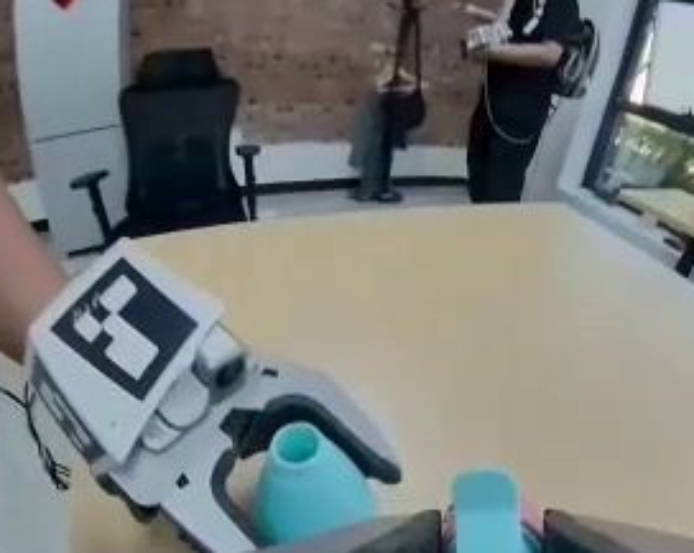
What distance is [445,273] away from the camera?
599mm

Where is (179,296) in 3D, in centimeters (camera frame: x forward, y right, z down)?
(21.0, -8.7, 0.9)

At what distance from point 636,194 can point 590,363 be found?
4.162 feet

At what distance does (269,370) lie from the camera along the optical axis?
246 millimetres

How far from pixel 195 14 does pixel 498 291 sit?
2.693m

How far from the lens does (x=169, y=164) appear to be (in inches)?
55.55

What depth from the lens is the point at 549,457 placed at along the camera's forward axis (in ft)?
1.024

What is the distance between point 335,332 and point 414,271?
183 millimetres

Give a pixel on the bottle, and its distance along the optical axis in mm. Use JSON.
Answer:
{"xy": [302, 480], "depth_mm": 205}

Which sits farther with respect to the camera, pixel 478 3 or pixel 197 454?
pixel 478 3

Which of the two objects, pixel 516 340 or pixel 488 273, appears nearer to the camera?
pixel 516 340

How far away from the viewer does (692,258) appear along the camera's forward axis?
45.93 inches

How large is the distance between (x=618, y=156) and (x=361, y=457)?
2.850 m

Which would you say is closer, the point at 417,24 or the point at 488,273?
the point at 488,273

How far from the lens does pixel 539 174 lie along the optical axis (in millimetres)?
2573

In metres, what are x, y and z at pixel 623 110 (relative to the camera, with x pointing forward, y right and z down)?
(2.062, 1.748, -1.209)

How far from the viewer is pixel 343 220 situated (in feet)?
2.462

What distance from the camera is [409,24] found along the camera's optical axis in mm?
2352
